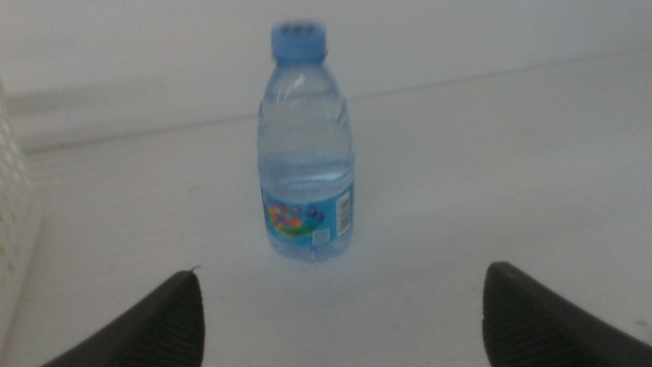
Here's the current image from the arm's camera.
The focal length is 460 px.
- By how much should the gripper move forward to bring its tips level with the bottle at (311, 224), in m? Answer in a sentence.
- The bottle lies ahead of the gripper tips, along the gripper axis, by 0.177m.
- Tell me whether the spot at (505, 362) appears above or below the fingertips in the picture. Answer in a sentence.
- The spot at (505, 362) appears below the fingertips in the picture.
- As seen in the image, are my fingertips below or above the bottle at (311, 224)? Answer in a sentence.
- In the image, the fingertips are below the bottle at (311, 224).
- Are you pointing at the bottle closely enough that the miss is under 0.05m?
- No
